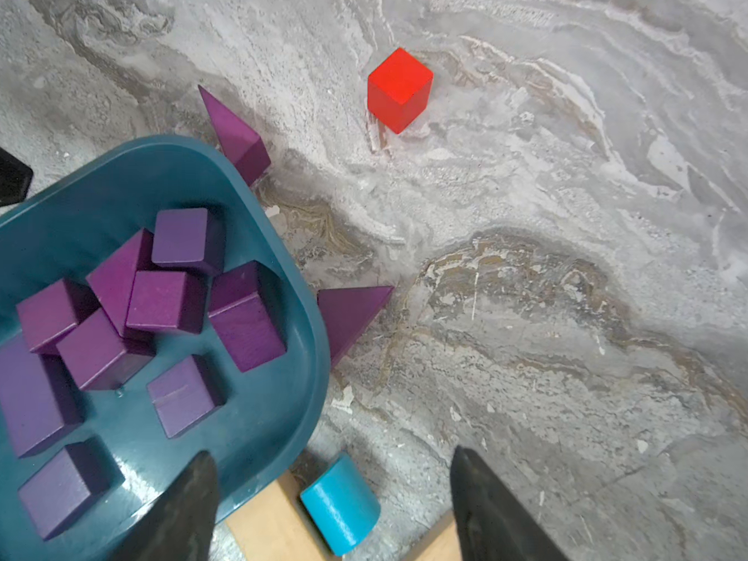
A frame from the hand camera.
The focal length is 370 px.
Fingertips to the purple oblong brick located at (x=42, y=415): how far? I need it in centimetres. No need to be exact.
The fingertips are 20 cm from the purple oblong brick located at (x=42, y=415).

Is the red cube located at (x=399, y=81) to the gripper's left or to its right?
Right, I think.

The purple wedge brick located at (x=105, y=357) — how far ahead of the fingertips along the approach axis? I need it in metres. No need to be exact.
It's 0.09 m.

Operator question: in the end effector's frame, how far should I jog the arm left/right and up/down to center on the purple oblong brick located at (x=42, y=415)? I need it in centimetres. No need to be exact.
The sideways and vertical offset from the gripper's axis to the purple oblong brick located at (x=42, y=415) is 17 cm left and 8 cm down.

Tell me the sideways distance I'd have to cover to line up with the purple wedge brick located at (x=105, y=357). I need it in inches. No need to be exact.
5 in left to line up with the purple wedge brick located at (x=105, y=357).

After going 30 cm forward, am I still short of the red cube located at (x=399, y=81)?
no

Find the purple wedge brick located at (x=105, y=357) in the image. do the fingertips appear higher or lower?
The fingertips are lower in the image.

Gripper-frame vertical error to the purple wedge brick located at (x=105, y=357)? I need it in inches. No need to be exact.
The up/down move of the end effector in its own frame that lines it up with the purple wedge brick located at (x=105, y=357) is 2 in down.

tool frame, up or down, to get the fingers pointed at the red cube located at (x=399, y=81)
In gripper coordinates, the vertical direction toward the red cube located at (x=399, y=81) is up.

